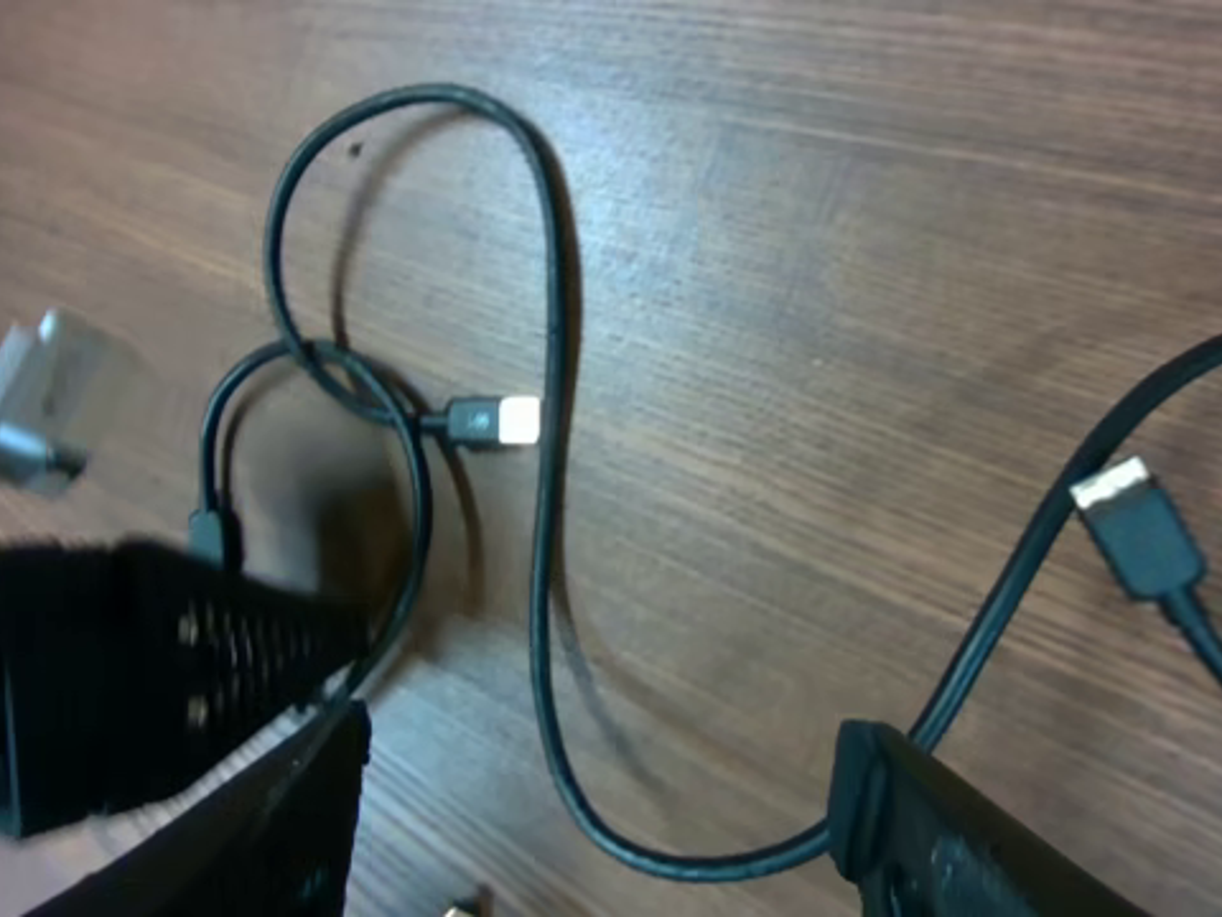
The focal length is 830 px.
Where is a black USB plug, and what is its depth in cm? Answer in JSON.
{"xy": [1121, 500], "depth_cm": 15.5}
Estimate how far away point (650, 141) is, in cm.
23.2
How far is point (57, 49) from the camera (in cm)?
34.8
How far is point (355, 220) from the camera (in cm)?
27.8
